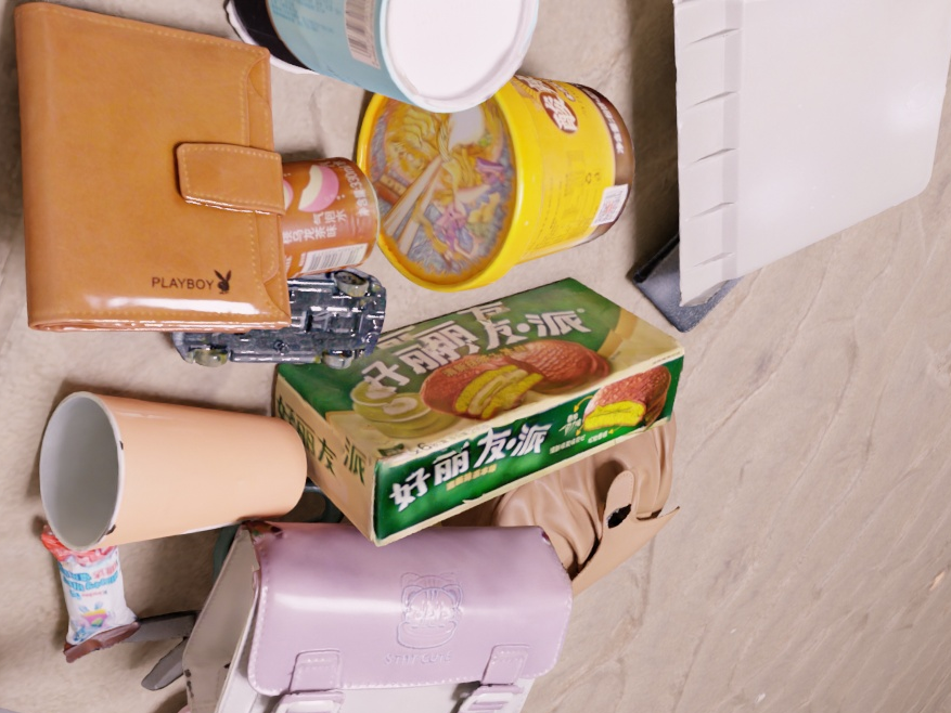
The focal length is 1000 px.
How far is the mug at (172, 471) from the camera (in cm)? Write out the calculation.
Endpoints: (38, 471), (307, 471)
Real span: about 14.3 cm
Apparent span = 307 - 38 = 269 px
Distance from the camera = focal length * real span / apparent span = 1000 * 14.3 / 269 = 53.2 cm
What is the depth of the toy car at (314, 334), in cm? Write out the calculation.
Endpoints: (171, 333), (380, 333)
Real span: about 11.3 cm
Apparent span = 380 - 171 = 209 px
Distance from the camera = focal length * real span / apparent span = 1000 * 11.3 / 209 = 54.1 cm
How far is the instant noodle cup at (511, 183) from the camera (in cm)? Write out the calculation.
Endpoints: (355, 159), (634, 159)
Real span: about 15.2 cm
Apparent span = 634 - 355 = 279 px
Distance from the camera = focal length * real span / apparent span = 1000 * 15.2 / 279 = 54.5 cm
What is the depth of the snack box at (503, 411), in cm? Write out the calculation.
Endpoints: (307, 462), (678, 344)
Real span: about 24.3 cm
Apparent span = sqrt((678 - 307)^2 + (462 - 344)^2) = 389 px
Distance from the camera = focal length * real span / apparent span = 1000 * 24.3 / 389 = 62.5 cm
